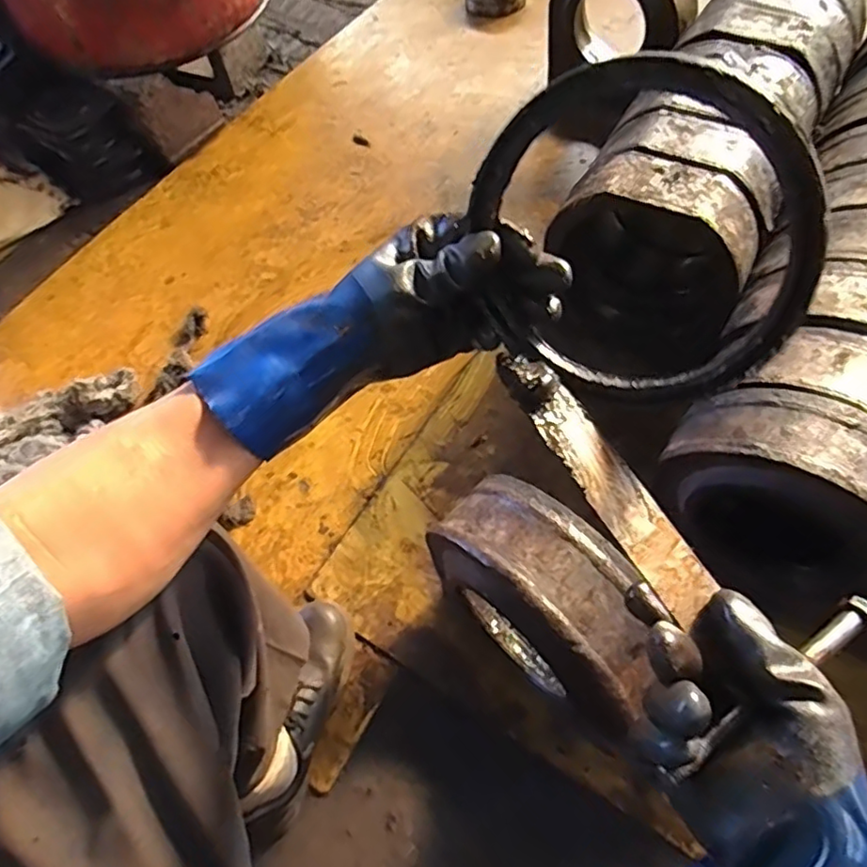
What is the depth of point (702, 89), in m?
0.325
